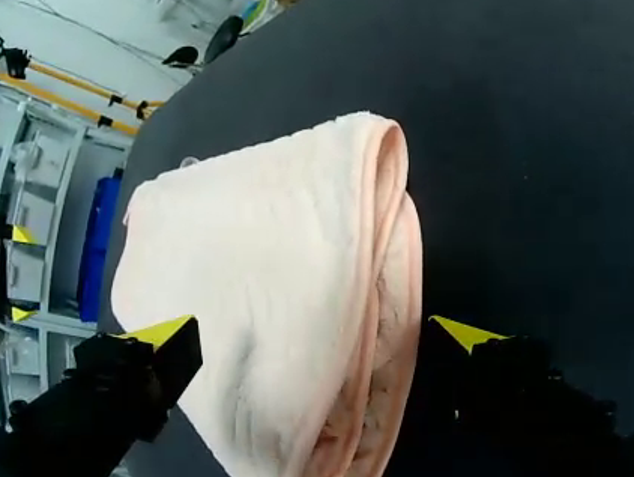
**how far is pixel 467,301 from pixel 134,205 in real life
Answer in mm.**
Roughly 375 mm

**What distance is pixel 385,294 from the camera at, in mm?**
Roughly 119 mm

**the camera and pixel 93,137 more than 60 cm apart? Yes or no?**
Yes

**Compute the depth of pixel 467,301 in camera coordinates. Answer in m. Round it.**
Roughly 0.11 m

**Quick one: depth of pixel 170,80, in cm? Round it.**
Roughly 194 cm

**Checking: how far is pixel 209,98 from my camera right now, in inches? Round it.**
Roughly 13 in

